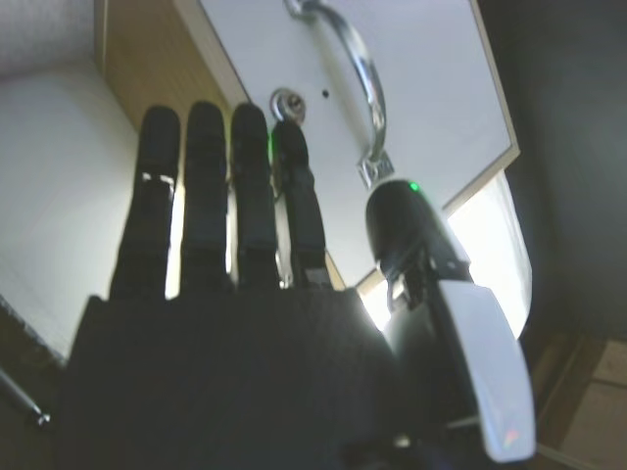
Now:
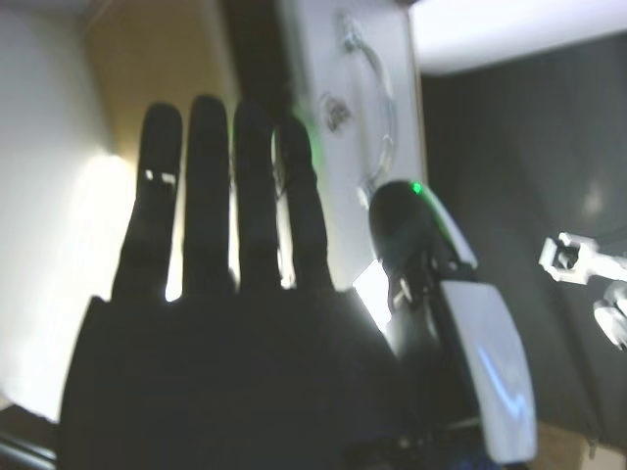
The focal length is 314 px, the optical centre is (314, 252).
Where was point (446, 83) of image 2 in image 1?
out of view
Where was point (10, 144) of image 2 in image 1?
[68, 202]
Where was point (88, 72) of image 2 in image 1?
[114, 109]
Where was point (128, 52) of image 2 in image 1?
[132, 76]
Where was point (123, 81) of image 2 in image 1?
[141, 107]
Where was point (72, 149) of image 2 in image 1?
[122, 188]
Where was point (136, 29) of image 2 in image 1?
[128, 49]
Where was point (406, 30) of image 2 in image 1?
out of view
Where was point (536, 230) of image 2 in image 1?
out of view
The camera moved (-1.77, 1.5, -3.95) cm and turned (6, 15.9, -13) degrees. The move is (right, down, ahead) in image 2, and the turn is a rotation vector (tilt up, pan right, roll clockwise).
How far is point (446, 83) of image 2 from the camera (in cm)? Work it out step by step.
Same point in image 1: out of view, so can't triangulate
Depth ≈ 82.0 cm
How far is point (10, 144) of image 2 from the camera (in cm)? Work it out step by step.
Same point in image 1: (68, 202)
Lens distortion: too large to triangulate
Depth ≈ 24.6 cm
